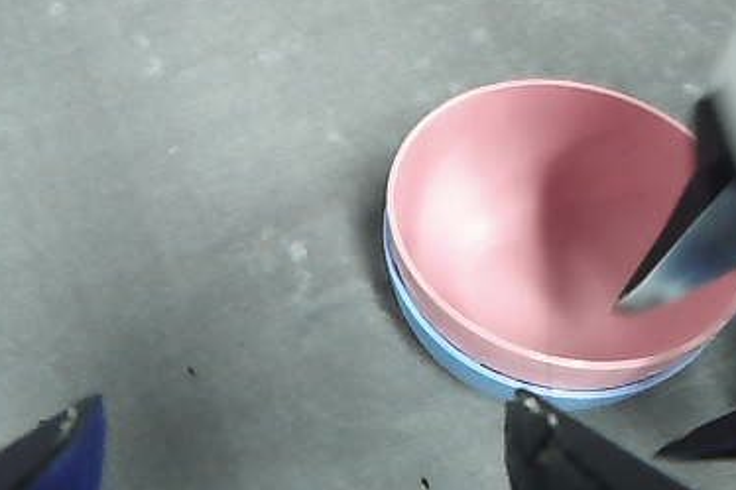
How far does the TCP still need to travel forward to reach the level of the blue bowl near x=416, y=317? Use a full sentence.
The blue bowl near x=416, y=317 lies ahead of the gripper tips, along the gripper axis, by 24.5 centimetres.
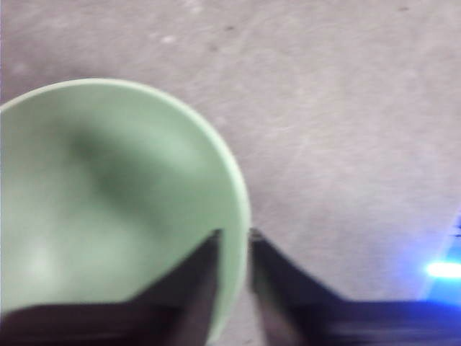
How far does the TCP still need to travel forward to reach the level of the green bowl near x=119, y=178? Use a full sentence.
The green bowl near x=119, y=178 lies ahead of the gripper tips, along the gripper axis, by 10.1 centimetres.
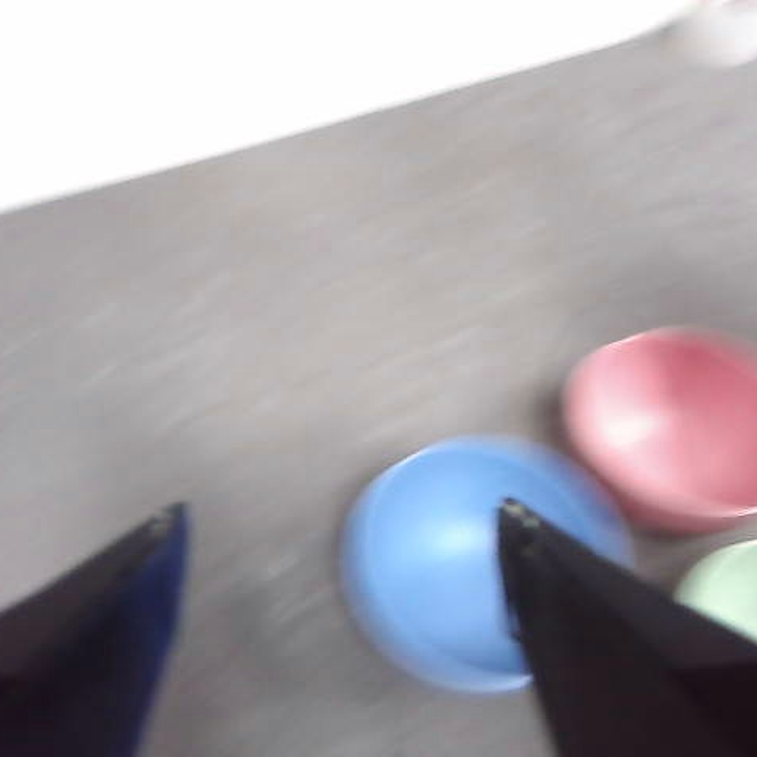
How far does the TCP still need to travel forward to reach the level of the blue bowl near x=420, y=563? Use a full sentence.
The blue bowl near x=420, y=563 lies ahead of the gripper tips, along the gripper axis, by 28.5 centimetres.
